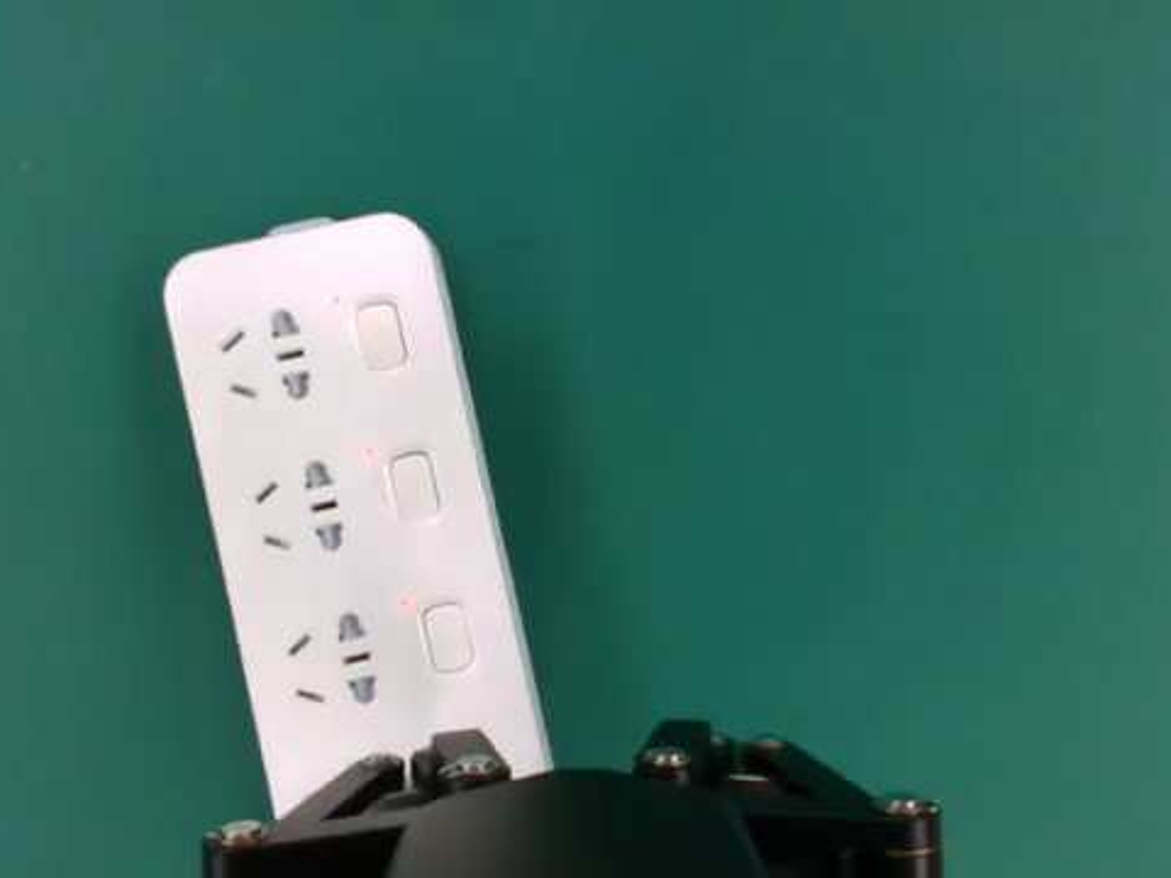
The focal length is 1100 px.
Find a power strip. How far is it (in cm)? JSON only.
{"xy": [320, 367], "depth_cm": 29.8}
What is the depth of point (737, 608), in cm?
32.4
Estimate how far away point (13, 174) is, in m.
0.329
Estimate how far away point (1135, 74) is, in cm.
32.9
